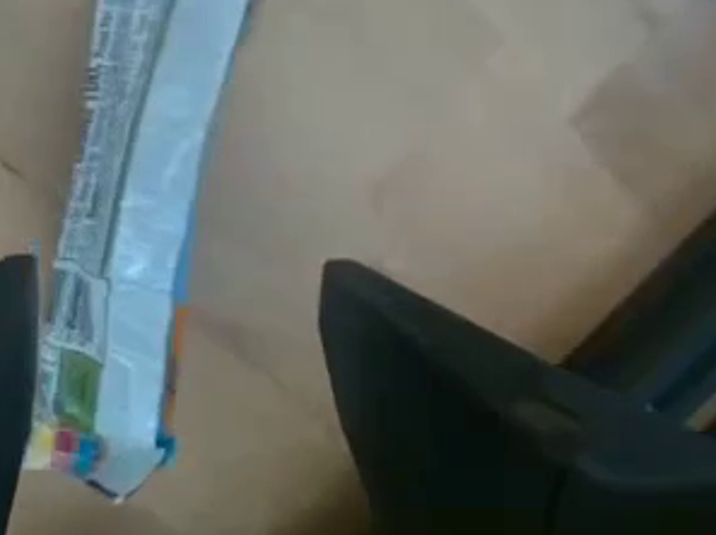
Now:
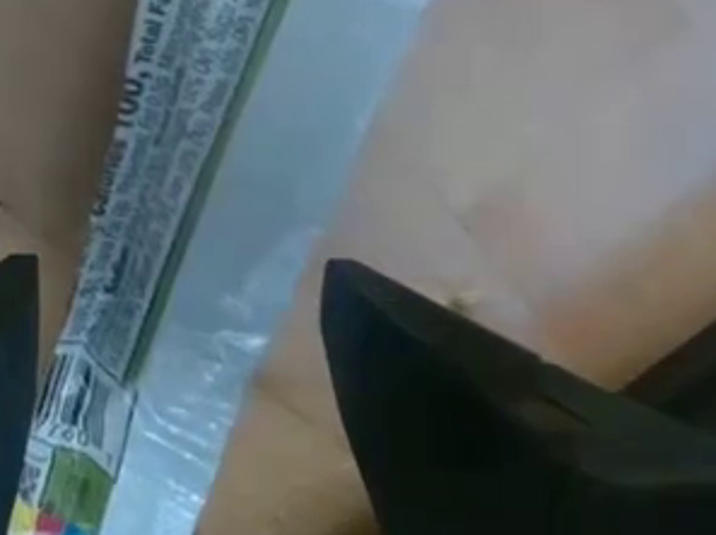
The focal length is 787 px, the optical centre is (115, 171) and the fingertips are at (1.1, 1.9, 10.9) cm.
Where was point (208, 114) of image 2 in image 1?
[138, 80]
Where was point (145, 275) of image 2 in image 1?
[107, 200]
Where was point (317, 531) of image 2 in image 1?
[310, 497]
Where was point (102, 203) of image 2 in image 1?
[81, 154]
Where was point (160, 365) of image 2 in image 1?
[120, 255]
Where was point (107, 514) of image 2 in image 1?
[99, 400]
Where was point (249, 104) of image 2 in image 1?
[157, 72]
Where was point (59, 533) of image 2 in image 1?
[73, 452]
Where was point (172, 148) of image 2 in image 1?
[118, 107]
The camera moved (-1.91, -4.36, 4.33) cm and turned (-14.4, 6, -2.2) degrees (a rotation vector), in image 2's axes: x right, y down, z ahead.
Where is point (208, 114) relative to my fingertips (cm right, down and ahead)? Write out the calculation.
Same point in image 1: (138, 80)
Lens distortion: small
Without the rotation = (138, 80) rotated by (14.4, -6, 2.2) degrees = (62, -132)
Parallax in y = -132 - 114 = -246 px
Pixels from centre = -132 - 171 = -303 px
Depth = (focal length · move down - pixels from centre · move ahead) / parallax = (787 · (-4.36) - (-303) · 4.33) / (-246) = (-3431.32 - (-1311.99)) / (-246) = -2119.33 / (-246) = 8.6 cm
Right of the camera = (x - centre x) · depth / focal length = (208 - 115) · 8.6 / 787 = 1.0 cm
Down from the camera = (y - centre y) · depth / focal length = (114 - 171) · 8.6 / 787 = -0.6 cm
From the fingertips = (right, down, depth) - fingertips = (1.0, -0.6, 8.6) - (1.1, 1.9, 10.9) = (-0.1, -2.5, -2.3) cm
Between the fingers? no
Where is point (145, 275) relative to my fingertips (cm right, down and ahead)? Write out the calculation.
Same point in image 1: (107, 200)
Lens distortion: small
Without the rotation = (107, 200) rotated by (14.4, -6, 2.2) degrees = (25, -3)
Parallax in y = -3 - 275 = -278 px
Pixels from centre = -3 - 171 = -174 px
Depth = (focal length · move down - pixels from centre · move ahead) / parallax = (787 · (-4.36) - (-174) · 4.33) / (-278) = (-3431.32 - (-753.42)) / (-278) = -2677.9 / (-278) = 9.6 cm
Right of the camera = (x - centre x) · depth / focal length = (145 - 115) · 9.6 / 787 = 0.4 cm
Down from the camera = (y - centre y) · depth / focal length = (275 - 171) · 9.6 / 787 = 1.3 cm
From the fingertips = (right, down, depth) - fingertips = (0.4, 1.3, 9.6) - (1.1, 1.9, 10.9) = (-0.7, -0.6, -1.3) cm
Between the fingers? yes
